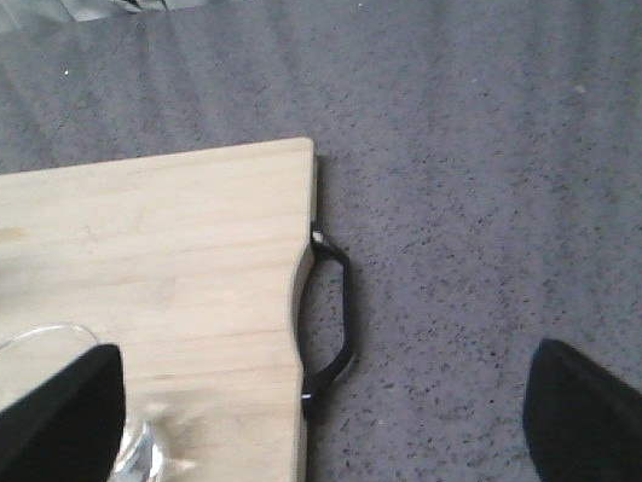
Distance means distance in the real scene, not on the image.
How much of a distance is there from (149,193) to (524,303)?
0.22 m

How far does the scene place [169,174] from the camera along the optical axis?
371 millimetres

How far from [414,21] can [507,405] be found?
0.39 m

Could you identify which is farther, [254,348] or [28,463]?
[254,348]

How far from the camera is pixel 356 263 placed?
0.31 meters

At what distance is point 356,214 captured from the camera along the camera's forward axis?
1.124 feet

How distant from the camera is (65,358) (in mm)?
204

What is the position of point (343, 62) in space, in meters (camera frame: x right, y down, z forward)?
(0.019, -0.150, 0.491)

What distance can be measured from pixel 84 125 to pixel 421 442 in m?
0.38

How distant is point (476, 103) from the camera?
1.341 ft

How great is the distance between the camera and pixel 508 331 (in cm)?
26.5

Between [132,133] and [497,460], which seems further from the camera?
[132,133]

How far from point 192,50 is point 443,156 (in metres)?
0.31

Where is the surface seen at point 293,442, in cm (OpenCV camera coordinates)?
(-1.0, 7.5, 22.3)

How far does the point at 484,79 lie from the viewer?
1.419 feet

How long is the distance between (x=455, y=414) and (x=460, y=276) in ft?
0.25

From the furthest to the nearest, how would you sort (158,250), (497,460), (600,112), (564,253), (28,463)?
(600,112) → (158,250) → (564,253) → (497,460) → (28,463)

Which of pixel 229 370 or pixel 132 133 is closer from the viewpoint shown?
pixel 229 370

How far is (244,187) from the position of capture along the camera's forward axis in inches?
13.71

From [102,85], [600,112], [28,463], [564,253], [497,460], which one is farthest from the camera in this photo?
[102,85]

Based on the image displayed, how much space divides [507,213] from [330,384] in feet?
0.46

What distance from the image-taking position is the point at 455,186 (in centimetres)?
34.6

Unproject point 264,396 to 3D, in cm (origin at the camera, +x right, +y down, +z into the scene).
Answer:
(-2.3, 6.2, 24.0)
